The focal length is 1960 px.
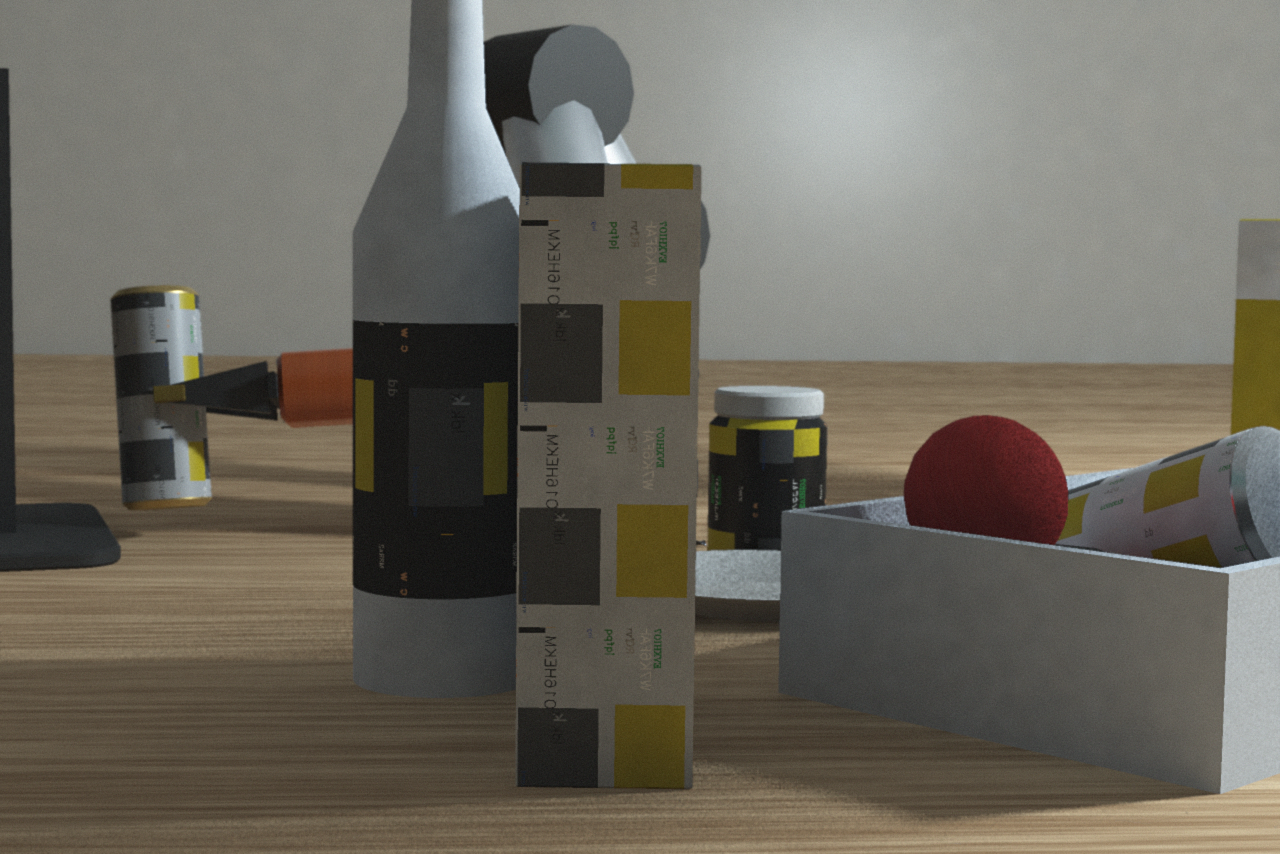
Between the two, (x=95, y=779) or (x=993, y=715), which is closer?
(x=95, y=779)

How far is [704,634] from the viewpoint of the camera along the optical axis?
92.1 centimetres

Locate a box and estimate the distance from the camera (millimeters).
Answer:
[607, 474], 645 millimeters

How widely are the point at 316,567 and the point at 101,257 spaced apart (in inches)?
88.30

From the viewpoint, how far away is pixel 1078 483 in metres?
0.928

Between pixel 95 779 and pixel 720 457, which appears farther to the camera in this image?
pixel 720 457

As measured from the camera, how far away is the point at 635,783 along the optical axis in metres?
0.654

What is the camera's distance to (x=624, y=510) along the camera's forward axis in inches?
25.43

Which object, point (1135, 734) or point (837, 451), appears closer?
point (1135, 734)

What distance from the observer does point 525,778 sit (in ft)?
2.146

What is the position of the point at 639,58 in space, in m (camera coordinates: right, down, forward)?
(-0.001, -0.610, 3.237)

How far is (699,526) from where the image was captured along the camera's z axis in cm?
128.5

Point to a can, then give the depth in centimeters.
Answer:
(148, 426), 117.1 centimeters

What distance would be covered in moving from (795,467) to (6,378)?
1.515 ft

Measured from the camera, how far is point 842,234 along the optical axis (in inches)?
129.47

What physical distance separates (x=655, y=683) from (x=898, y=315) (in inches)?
106.53

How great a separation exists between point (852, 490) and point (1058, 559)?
0.792 m

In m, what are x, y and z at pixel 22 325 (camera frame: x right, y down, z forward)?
(-1.011, -0.166, 3.202)

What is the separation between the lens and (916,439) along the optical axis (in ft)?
6.269
